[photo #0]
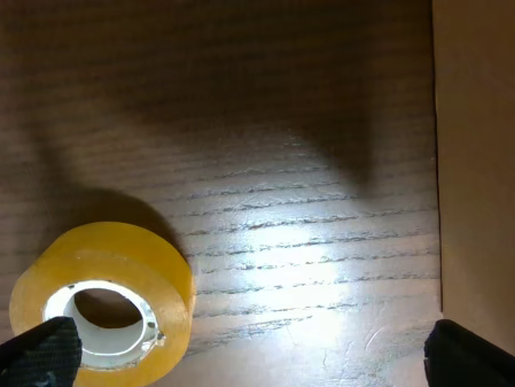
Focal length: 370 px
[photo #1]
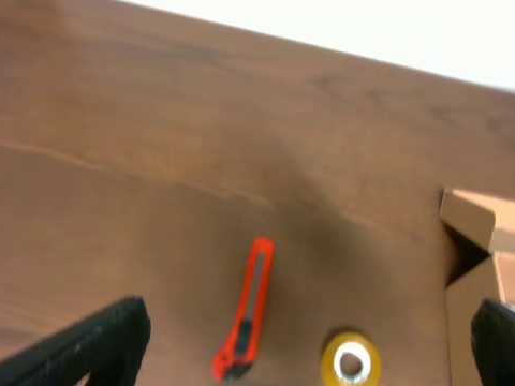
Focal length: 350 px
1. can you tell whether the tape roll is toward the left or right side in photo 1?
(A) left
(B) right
B
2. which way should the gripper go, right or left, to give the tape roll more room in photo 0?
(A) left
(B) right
B
